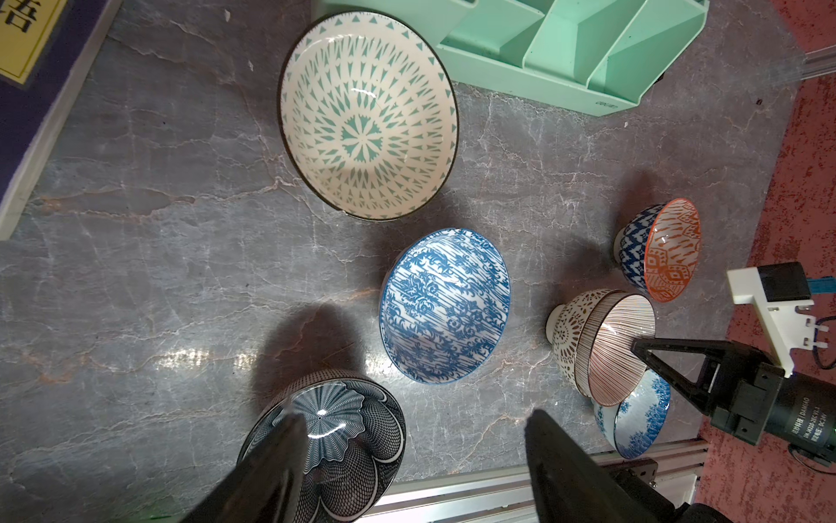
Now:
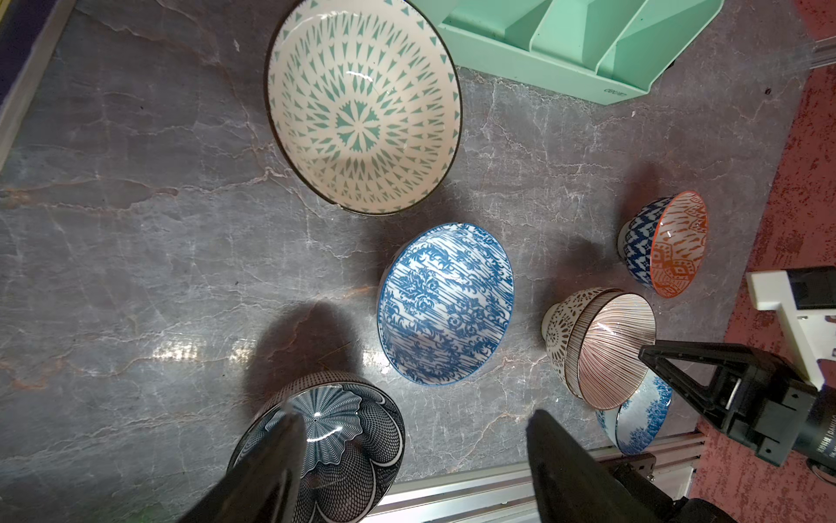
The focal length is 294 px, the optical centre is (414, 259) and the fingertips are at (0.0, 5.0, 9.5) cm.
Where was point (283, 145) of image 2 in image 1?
[293, 157]
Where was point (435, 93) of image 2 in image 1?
[433, 108]
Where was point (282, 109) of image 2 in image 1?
[292, 123]
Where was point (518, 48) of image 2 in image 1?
[511, 65]
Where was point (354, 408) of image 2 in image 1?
[357, 406]
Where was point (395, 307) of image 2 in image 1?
[396, 309]
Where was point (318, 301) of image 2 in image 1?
[324, 303]
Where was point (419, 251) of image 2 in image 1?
[420, 255]
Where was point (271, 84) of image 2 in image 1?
[283, 101]
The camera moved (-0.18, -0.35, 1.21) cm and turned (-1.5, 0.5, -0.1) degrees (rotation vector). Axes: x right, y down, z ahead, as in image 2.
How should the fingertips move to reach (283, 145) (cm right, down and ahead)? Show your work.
Match in image 1: (293, 157)
Lens distortion: small
With the camera's turn undone = (293, 157) rotated by (1.5, -0.5, 0.1) degrees = (289, 148)
Parallax in x = 289 − 283 = 6 px, too small to triangulate
Estimated depth ≈ 15.3 cm
Right of the camera ≈ -6.8 cm
Down from the camera ≈ -5.5 cm
From the fingertips = (right, down, depth) − fingertips = (-6.8, -5.5, 15.3) − (0.0, 5.0, 9.5) = (-6.8, -10.5, 5.8) cm
Between the fingers? no
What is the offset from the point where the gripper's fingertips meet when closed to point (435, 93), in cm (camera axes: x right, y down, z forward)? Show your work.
Match in image 1: (433, 108)
Lens distortion: small
With the camera's turn undone = (433, 108) rotated by (1.5, -0.5, 0.1) degrees = (431, 98)
Parallax in y = 98 − 93 = 5 px, too small to triangulate
Estimated depth ≈ 19.8 cm
Right of the camera ≈ 1.4 cm
Down from the camera ≈ -10.5 cm
From the fingertips = (right, down, depth) − fingertips = (1.4, -10.5, 19.8) − (0.0, 5.0, 9.5) = (1.4, -15.5, 10.3) cm
Between the fingers? no
